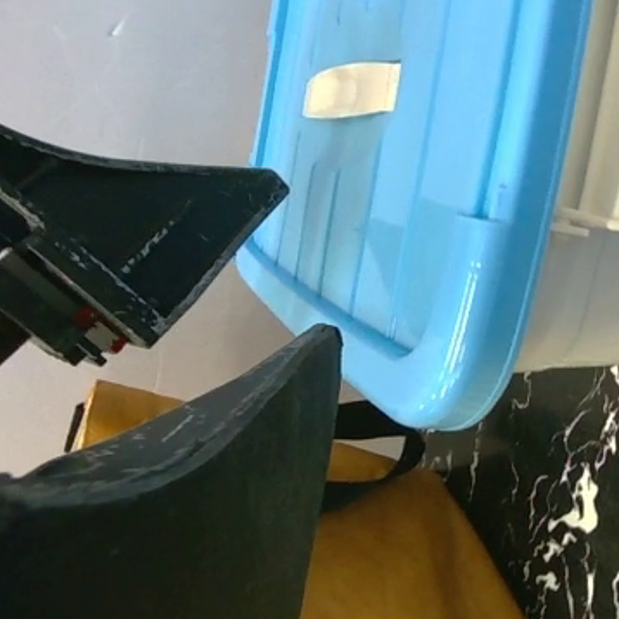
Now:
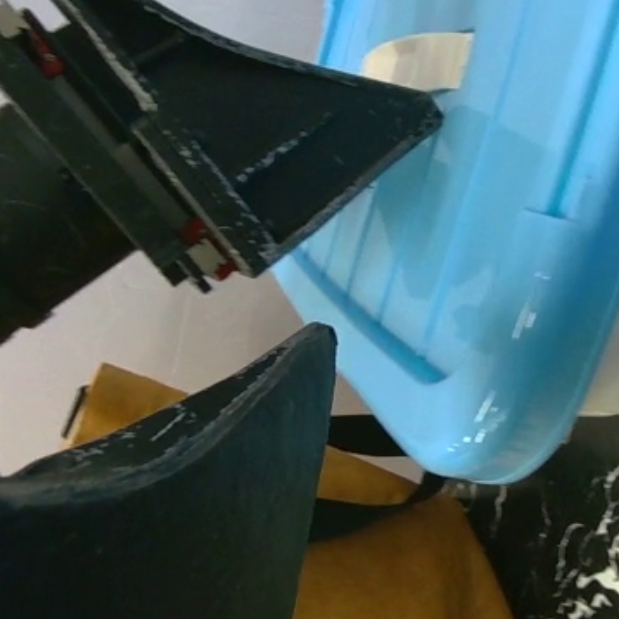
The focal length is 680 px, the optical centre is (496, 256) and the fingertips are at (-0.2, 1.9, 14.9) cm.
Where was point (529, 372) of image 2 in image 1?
[476, 340]
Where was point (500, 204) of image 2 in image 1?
[440, 209]
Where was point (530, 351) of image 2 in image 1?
[474, 324]
